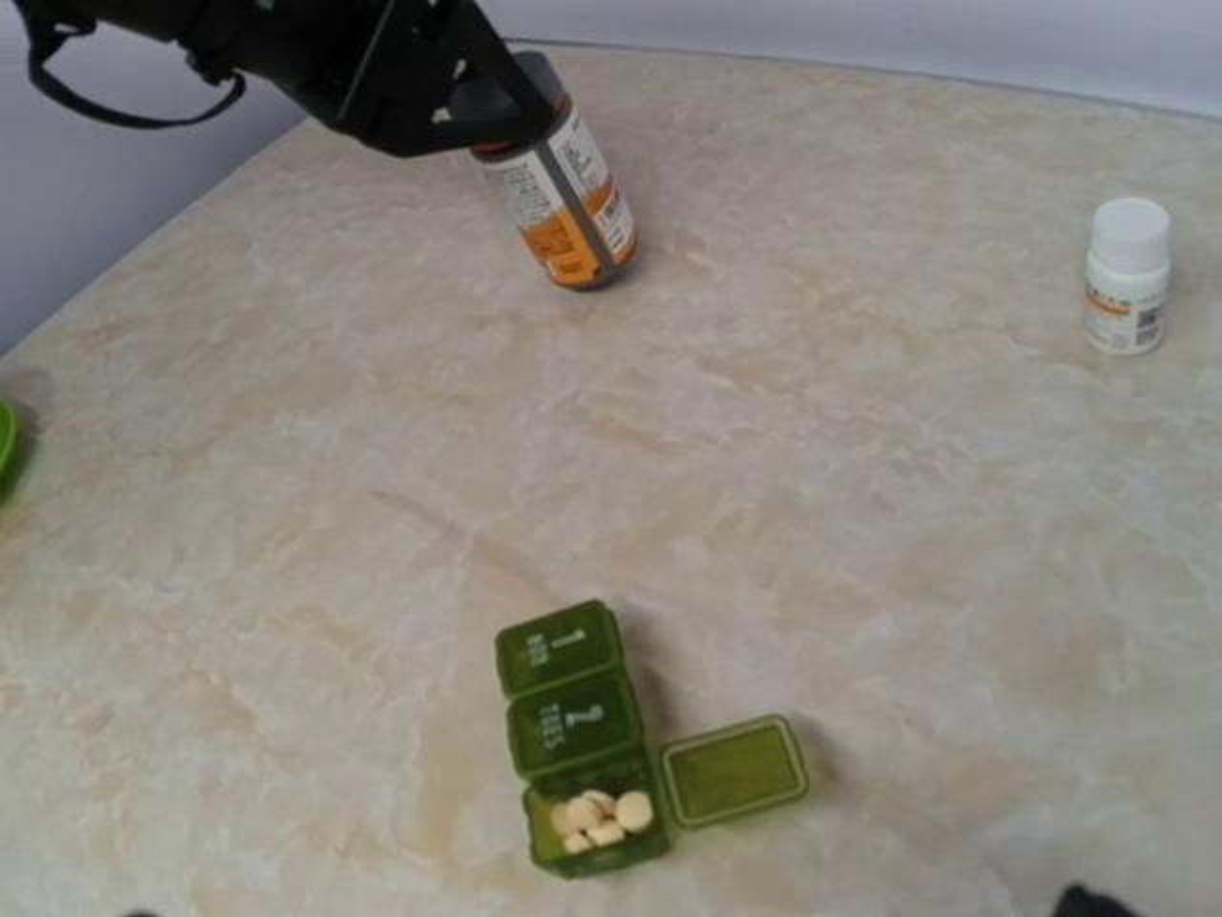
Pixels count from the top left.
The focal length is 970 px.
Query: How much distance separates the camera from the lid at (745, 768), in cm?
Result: 27.8
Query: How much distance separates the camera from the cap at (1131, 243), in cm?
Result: 33.2
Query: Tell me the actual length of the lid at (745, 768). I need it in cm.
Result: 4.1
